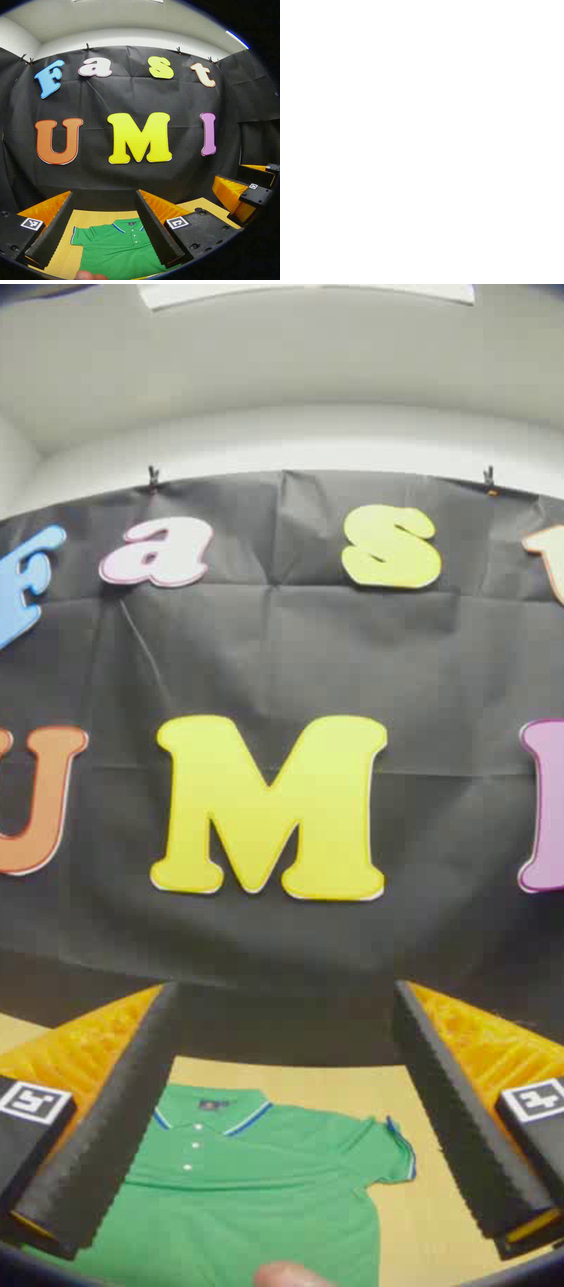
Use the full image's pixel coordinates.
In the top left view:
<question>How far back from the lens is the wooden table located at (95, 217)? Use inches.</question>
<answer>19.7 inches</answer>
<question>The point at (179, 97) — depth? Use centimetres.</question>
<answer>72.7 centimetres</answer>
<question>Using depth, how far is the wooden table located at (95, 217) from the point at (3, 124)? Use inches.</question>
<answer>34.0 inches</answer>
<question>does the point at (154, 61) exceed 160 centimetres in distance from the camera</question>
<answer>nope</answer>
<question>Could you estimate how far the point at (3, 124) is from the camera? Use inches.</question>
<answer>16.1 inches</answer>
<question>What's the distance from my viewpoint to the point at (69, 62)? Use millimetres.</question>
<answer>624 millimetres</answer>
